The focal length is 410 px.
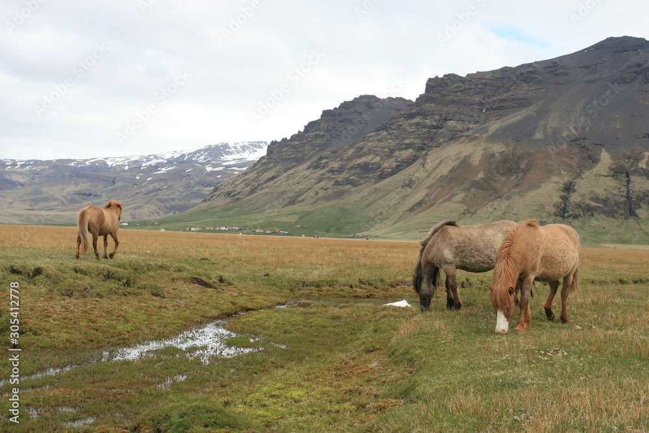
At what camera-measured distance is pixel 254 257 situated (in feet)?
116

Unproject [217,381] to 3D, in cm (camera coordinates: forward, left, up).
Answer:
(1160, 306, -470)

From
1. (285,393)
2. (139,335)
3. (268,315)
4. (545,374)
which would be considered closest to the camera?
(545,374)

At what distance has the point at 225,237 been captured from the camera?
65062 millimetres

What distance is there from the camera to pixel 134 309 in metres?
18.0

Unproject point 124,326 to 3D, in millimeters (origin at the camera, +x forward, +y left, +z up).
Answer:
(16016, 7880, -4317)

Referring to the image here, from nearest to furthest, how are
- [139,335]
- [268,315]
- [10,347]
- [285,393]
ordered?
[285,393]
[10,347]
[139,335]
[268,315]

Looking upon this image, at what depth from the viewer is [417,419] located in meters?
6.93

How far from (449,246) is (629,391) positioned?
36.4 ft

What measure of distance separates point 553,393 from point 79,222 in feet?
77.7

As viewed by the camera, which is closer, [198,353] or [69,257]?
[198,353]

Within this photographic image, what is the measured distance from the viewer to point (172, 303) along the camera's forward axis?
789 inches

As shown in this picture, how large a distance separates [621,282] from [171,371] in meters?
32.9

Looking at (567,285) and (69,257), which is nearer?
(567,285)

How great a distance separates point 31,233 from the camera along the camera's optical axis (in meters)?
38.1

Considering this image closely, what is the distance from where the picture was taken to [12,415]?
8828mm

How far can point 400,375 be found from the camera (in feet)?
34.3

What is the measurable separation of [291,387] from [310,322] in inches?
312

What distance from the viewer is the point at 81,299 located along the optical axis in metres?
17.2

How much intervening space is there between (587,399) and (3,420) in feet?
36.4

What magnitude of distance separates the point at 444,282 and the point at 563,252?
17.2 m

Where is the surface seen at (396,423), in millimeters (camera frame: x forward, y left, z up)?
(7109, -1264, -3617)
